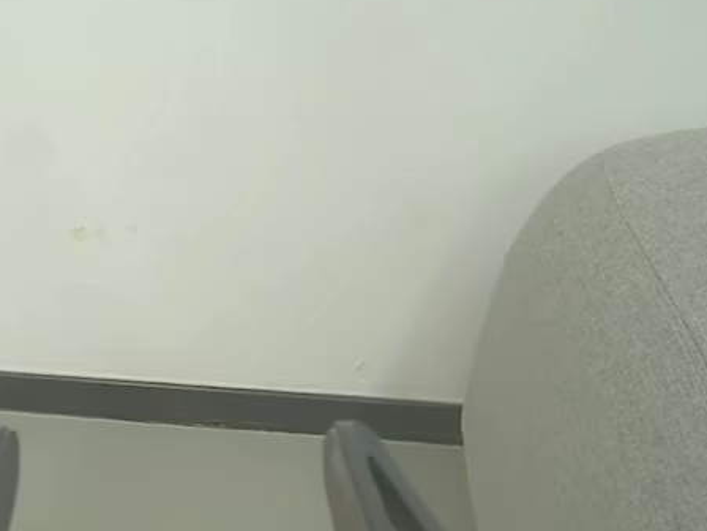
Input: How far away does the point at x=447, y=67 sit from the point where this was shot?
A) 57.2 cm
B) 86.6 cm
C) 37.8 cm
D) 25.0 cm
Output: A
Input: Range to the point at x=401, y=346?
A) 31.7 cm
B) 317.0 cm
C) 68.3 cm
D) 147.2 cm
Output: C
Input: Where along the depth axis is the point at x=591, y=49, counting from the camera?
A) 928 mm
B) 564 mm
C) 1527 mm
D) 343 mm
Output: B
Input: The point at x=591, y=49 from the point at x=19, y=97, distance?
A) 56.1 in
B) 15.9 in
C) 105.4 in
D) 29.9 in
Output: B
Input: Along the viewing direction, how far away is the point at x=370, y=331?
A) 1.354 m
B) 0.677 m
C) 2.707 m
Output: B
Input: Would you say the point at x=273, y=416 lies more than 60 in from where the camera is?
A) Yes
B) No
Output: B
